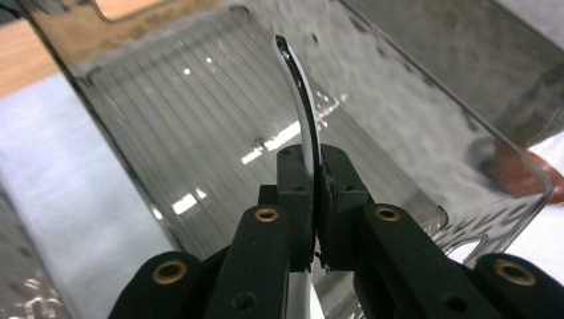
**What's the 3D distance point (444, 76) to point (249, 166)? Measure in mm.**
Approximately 182 millimetres.

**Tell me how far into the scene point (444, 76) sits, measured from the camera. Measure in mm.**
Approximately 243 millimetres.

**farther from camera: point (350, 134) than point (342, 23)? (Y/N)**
Y.

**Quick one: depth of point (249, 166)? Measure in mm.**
Approximately 204 millimetres.

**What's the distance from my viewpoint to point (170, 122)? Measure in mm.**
Approximately 211 millimetres.

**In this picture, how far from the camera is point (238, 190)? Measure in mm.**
Approximately 196 millimetres.

